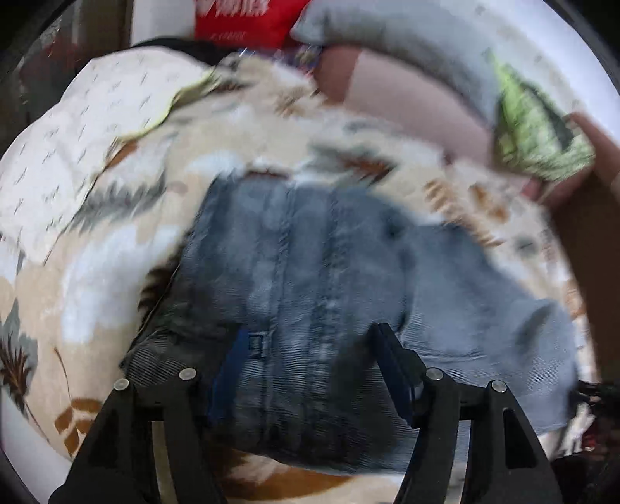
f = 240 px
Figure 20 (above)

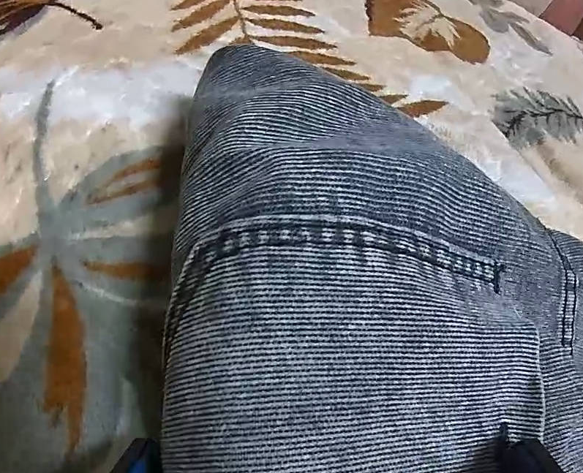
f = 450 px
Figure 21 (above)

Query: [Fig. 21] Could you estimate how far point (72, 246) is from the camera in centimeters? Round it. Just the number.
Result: 13
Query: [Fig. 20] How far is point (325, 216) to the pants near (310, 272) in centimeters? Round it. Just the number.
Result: 5
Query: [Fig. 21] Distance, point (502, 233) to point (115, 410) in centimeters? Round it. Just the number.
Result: 13
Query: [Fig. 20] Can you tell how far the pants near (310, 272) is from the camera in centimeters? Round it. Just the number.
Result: 14
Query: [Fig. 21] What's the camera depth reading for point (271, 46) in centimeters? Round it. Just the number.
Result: 24
